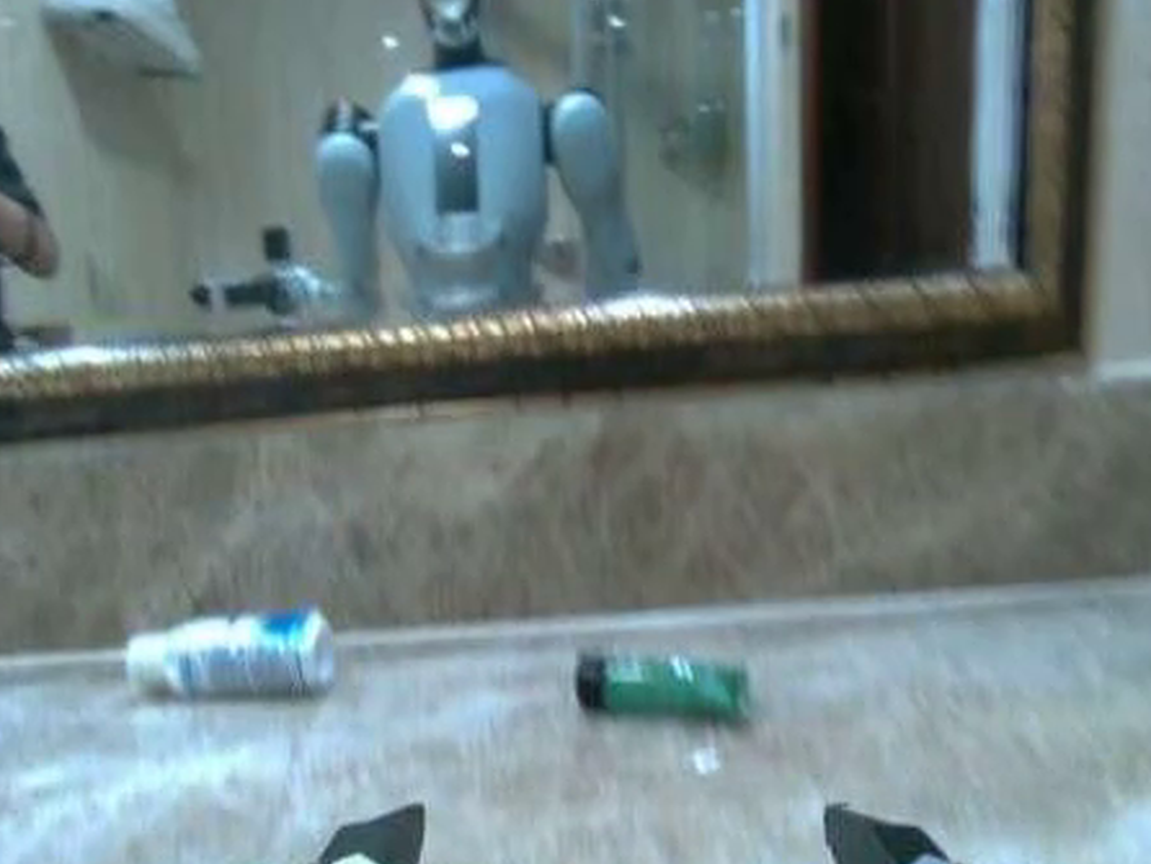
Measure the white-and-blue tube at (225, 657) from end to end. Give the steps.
Real size: about 14.7 cm
Endpoints: (125, 664), (333, 651)
Apparent size = sqrt((333 - 125)^2 + (664 - 651)^2) = 208 px
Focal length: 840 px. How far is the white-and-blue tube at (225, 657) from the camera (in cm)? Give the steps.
Depth = focal length * real size / apparent size = 840 * 14.7 / 208 = 59.4 cm
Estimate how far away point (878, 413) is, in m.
0.623
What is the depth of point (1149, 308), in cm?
61.7
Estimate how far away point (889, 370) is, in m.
0.620
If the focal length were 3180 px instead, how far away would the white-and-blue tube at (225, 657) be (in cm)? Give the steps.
Depth = focal length * real size / apparent size = 3180 * 14.7 / 208 = 224.7 cm
